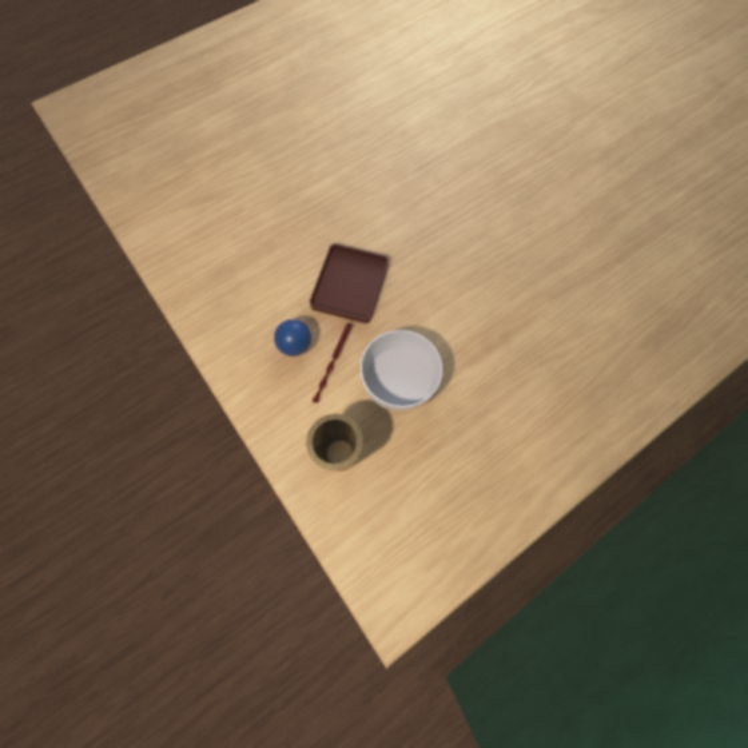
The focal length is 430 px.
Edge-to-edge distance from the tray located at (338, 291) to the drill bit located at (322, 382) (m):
0.006
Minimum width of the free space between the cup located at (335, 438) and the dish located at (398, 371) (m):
0.037
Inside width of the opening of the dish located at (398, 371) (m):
0.075
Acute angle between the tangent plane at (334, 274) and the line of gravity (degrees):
90
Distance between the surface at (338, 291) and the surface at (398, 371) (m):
0.114
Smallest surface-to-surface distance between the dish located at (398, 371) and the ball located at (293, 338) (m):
0.057
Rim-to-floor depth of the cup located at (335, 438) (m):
0.061
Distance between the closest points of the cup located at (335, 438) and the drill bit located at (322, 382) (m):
0.038
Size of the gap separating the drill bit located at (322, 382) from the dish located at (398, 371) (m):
0.031
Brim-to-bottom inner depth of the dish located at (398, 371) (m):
0.032
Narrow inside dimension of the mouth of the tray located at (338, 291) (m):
0.065
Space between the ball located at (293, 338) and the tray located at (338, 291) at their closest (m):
0.026
